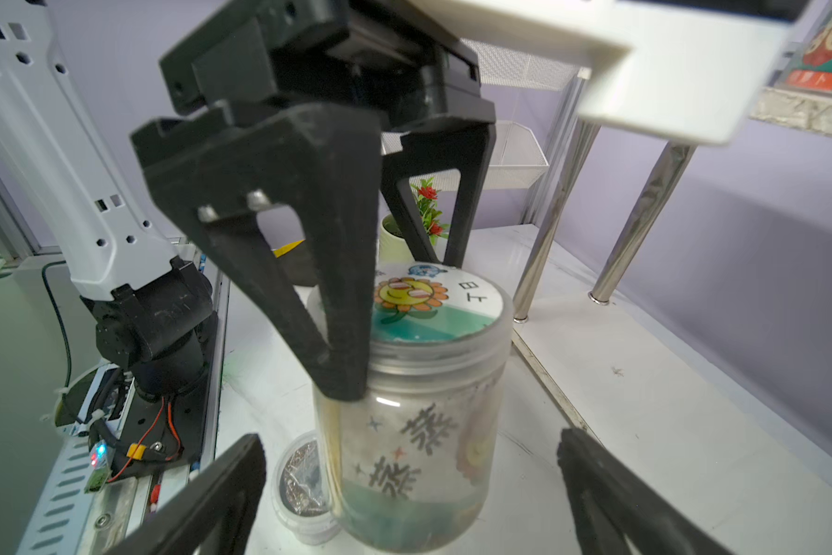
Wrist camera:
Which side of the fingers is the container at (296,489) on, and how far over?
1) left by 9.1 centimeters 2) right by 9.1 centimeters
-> 1
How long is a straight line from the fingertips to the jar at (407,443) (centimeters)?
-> 0.8 centimeters
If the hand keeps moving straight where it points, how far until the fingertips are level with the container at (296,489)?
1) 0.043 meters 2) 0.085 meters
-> 2
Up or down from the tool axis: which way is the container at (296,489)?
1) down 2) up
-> 1
